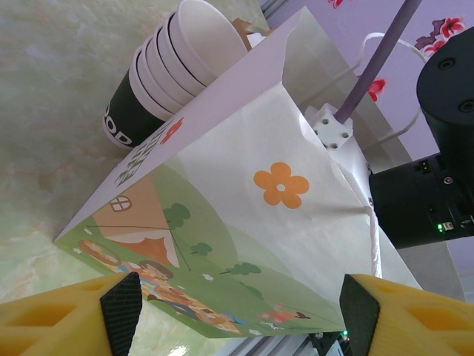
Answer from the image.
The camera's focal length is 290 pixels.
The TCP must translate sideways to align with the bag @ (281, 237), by 22 mm right.
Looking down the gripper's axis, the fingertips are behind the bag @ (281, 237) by 56 mm.
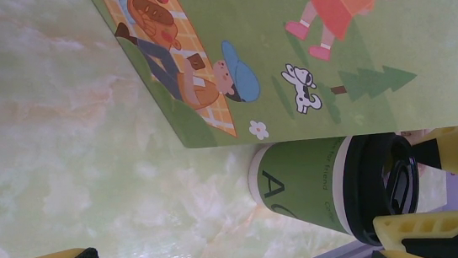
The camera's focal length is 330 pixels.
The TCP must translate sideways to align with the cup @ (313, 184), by 57 mm right.
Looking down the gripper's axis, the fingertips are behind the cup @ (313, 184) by 125 mm.
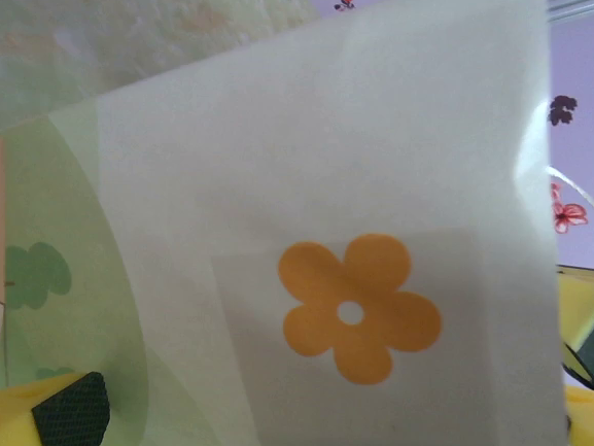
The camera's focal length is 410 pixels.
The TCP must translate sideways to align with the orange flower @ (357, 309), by 9 mm right.
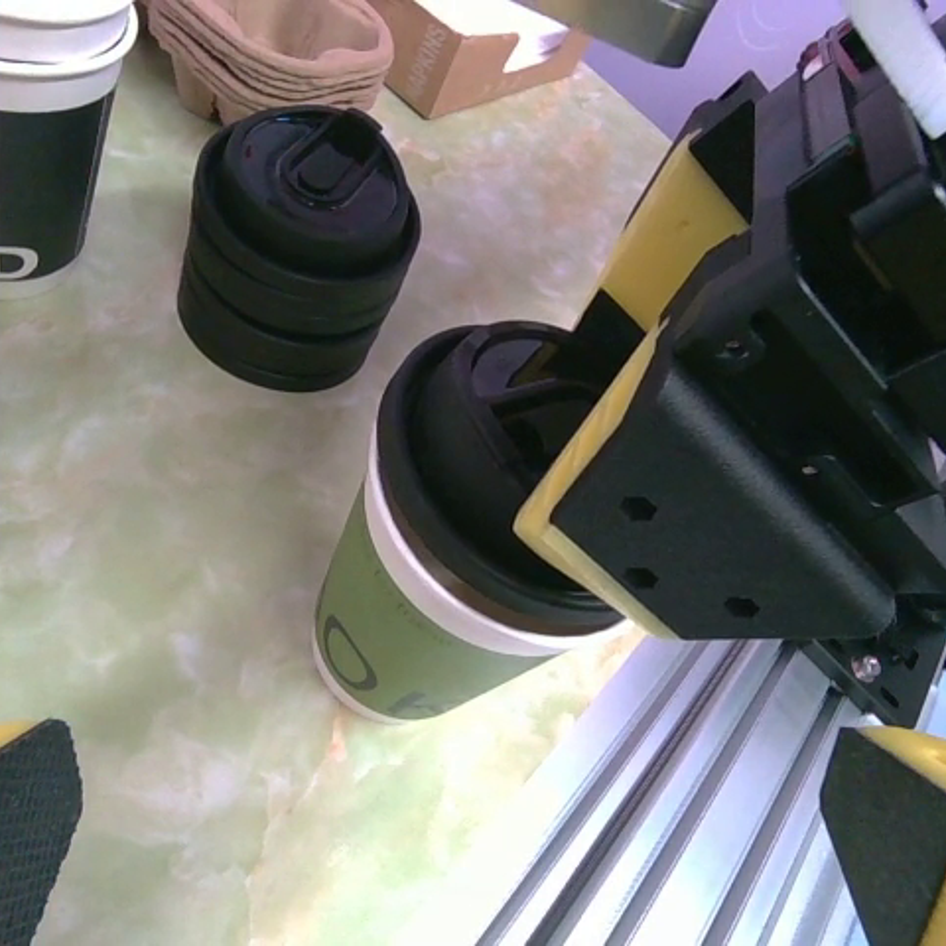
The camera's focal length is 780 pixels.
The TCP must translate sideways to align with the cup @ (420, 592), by 7 mm left.
